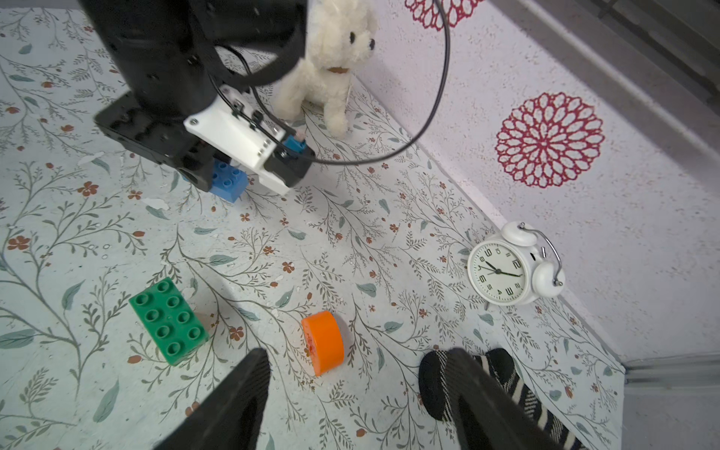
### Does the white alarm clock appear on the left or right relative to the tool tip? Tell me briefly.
The answer is right.

